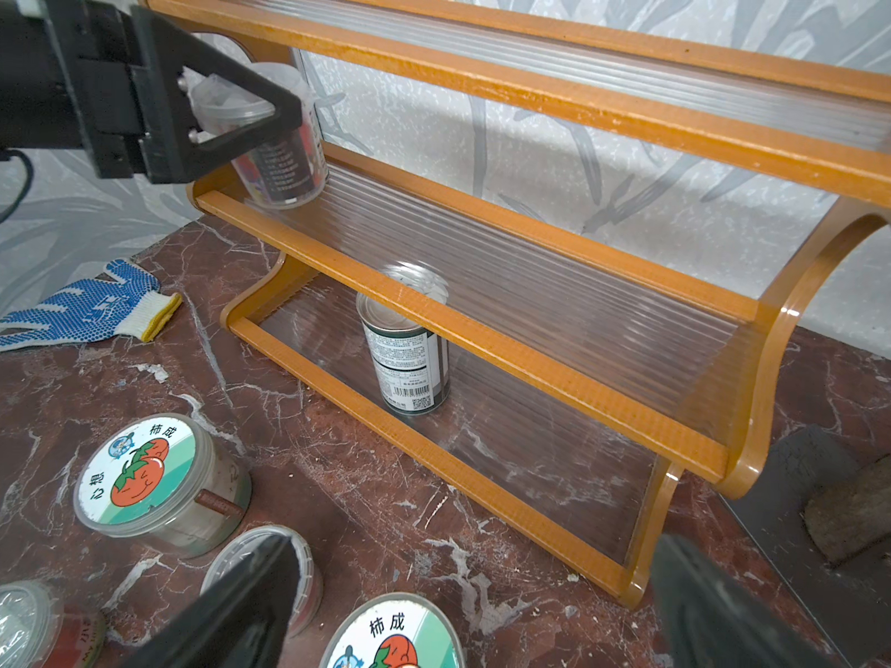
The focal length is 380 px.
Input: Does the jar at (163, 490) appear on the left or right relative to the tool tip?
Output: left
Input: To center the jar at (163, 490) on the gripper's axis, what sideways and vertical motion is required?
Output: 0.222 meters to the left; 0.123 meters down.
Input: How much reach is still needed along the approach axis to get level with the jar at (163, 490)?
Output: Roughly 0.129 meters.
